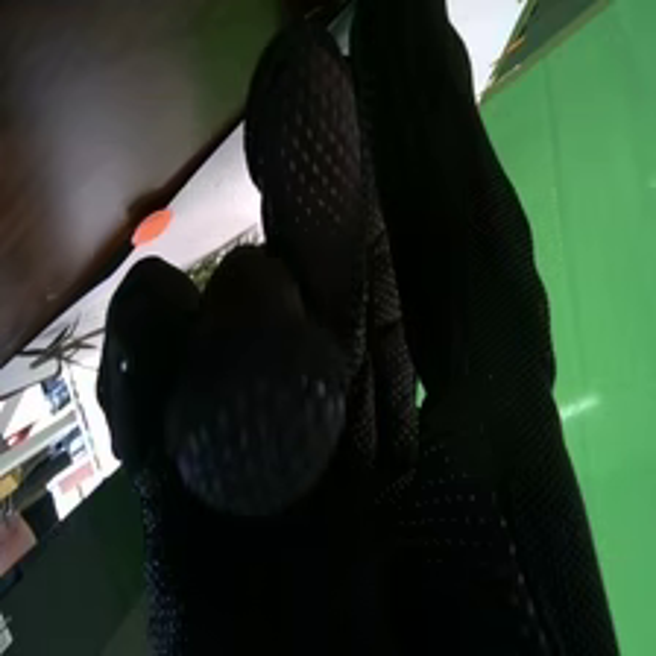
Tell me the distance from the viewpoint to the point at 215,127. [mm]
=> Approximately 107 mm.
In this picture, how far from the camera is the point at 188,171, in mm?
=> Approximately 121 mm.
